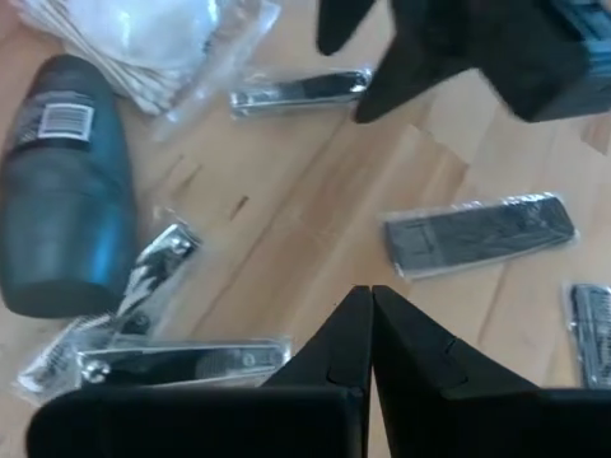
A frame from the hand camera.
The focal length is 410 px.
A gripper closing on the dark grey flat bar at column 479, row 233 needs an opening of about 37 mm.
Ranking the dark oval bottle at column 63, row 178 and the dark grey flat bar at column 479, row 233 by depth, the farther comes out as the dark grey flat bar.
